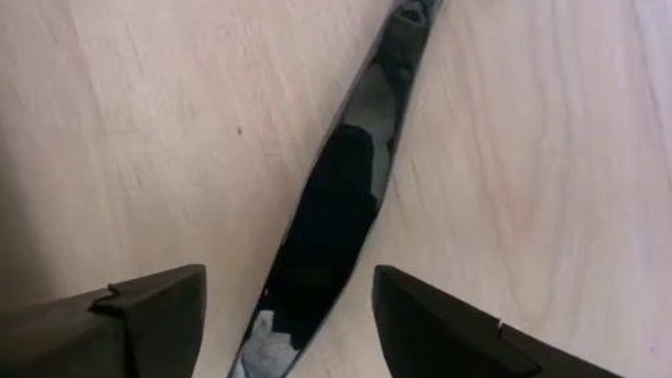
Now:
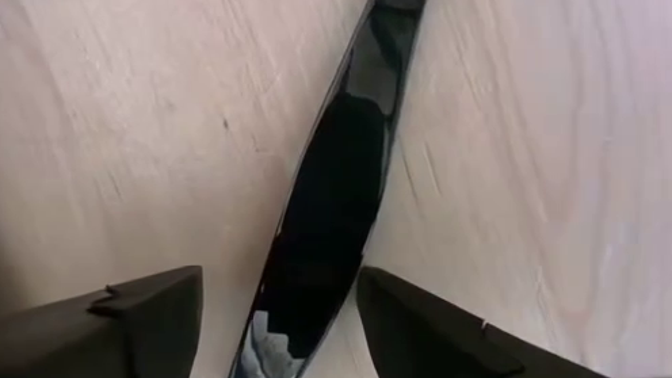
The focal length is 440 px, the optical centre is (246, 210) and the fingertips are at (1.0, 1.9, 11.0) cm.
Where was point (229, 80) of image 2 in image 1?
[245, 93]
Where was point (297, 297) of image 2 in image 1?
[297, 295]
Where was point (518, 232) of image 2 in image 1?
[486, 243]
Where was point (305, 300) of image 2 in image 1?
[304, 298]
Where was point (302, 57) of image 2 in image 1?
[309, 78]
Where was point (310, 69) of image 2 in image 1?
[316, 88]
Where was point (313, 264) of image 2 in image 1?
[310, 262]
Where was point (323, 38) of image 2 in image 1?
[328, 63]
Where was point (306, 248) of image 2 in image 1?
[308, 250]
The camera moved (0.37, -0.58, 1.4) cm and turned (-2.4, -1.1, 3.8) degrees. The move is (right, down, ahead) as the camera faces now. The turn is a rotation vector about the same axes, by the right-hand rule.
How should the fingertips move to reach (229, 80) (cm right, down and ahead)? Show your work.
Match in image 1: (245, 93)
Lens distortion: small
Without the rotation = (245, 93) rotated by (2.4, 1.1, -3.8) degrees = (245, 73)
Shift in x = 245 - 229 = 16 px
Pixels from centre = 245 - 246 = -1 px
Depth = (focal length · move right - pixels from centre · move ahead) / shift = (440 · 0.37 - (-1) · 1.4) / 16 = (162.8 - (-1.4)) / 16 = 164.2 / 16 = 10.3 cm
Right of the camera = (x - centre x) · depth / focal length = (229 - 246) · 10.3 / 440 = -0.4 cm
Down from the camera = (y - centre y) · depth / focal length = (80 - 210) · 10.3 / 440 = -3.0 cm
Offset = (right, down, depth) - fingertips = (-0.4, -3.0, 10.3) - (1.0, 1.9, 11.0) = (-1.4, -4.9, -0.7) cm
Between the fingers? no
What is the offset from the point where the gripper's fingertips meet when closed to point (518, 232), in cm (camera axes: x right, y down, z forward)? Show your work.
Match in image 1: (486, 243)
Lens distortion: small
Without the rotation = (486, 243) rotated by (2.4, 1.1, -3.8) degrees = (498, 208)
Shift in y = 208 - 232 = -24 px
Pixels from centre = 208 - 210 = -2 px
Depth = (focal length · move down - pixels from centre · move ahead) / shift = (440 · (-0.58) - (-2) · 1.4) / (-24) = (-255.2 - (-2.8)) / (-24) = -252.4 / (-24) = 10.5 cm
Right of the camera = (x - centre x) · depth / focal length = (518 - 246) · 10.5 / 440 = 6.5 cm
Down from the camera = (y - centre y) · depth / focal length = (232 - 210) · 10.5 / 440 = 0.5 cm
Offset = (right, down, depth) - fingertips = (6.5, 0.5, 10.5) - (1.0, 1.9, 11.0) = (5.5, -1.4, -0.5) cm
Between the fingers? no
